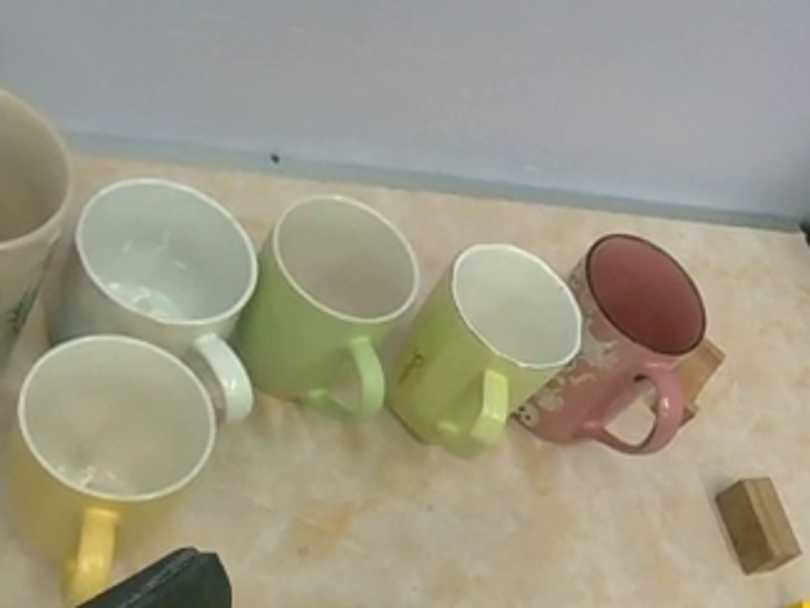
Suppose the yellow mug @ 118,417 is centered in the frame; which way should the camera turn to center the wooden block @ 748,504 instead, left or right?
Right

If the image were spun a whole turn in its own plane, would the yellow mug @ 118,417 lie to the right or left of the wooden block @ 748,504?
Left

